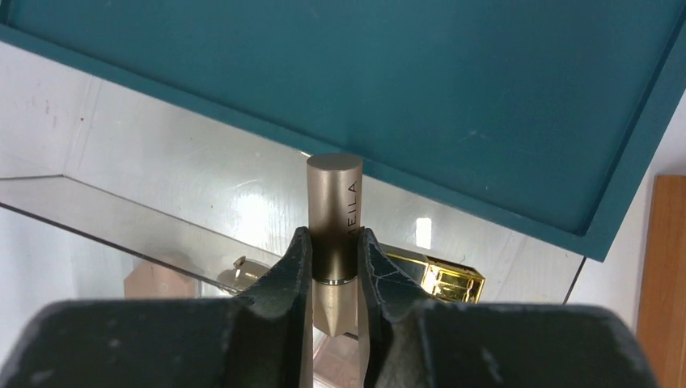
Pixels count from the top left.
Prompt: Is the surface at (287, 65) more remote from the camera than the surface at (218, 180)? True or false?
Response: False

Prompt: Along the viewing direction, how far away is the surface at (460, 62)?
Response: 6.4 inches

Prompt: Need to know the nearer one: the surface at (315, 111) or the surface at (216, 261).
Response: The surface at (315, 111)

